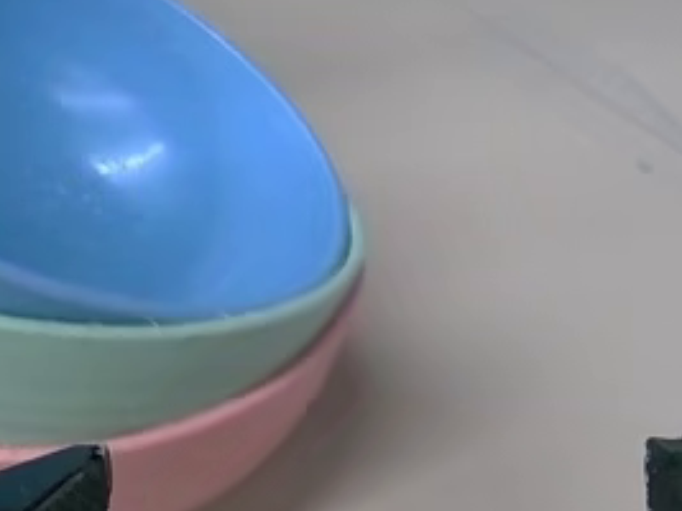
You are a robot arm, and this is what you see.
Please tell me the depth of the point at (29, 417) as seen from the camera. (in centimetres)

around 16.0 centimetres

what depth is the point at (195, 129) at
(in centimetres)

around 25.4 centimetres

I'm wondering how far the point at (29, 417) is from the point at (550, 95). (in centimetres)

around 31.4 centimetres

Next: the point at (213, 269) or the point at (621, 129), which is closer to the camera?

the point at (213, 269)

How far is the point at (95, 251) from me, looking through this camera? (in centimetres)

around 24.3 centimetres

